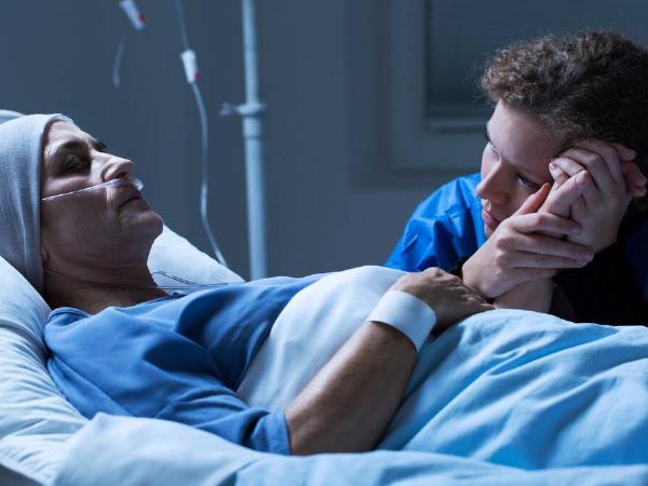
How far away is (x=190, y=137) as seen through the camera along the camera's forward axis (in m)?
3.27

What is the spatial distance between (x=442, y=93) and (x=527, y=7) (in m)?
0.41

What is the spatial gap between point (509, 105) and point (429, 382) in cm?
61

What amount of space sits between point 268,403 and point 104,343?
22 cm

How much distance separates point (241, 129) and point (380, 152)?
49cm

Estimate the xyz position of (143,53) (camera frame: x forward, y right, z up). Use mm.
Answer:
(3154, -596, 625)

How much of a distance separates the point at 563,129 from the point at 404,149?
68.3 inches

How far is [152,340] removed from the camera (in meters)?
1.15

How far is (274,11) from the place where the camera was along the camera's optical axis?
3217 mm

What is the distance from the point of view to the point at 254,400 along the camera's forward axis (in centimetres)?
117

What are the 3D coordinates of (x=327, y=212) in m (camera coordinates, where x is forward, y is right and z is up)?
(3.26, 0.01, 0.11)

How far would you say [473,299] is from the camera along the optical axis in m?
1.25

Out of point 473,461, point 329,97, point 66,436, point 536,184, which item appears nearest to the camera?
point 473,461

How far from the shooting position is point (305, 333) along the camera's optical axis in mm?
1186

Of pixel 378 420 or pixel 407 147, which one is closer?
pixel 378 420

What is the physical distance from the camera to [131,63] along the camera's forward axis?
3.12 meters

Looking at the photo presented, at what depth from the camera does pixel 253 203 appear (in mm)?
2459

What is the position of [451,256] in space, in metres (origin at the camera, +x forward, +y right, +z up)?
(1.81, 0.24, -0.03)

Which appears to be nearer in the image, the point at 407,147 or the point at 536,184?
the point at 536,184

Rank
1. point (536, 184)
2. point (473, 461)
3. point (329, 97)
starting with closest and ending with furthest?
point (473, 461) → point (536, 184) → point (329, 97)

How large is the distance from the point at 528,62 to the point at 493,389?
28.0 inches

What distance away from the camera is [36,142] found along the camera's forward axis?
1570 millimetres

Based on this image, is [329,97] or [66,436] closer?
[66,436]
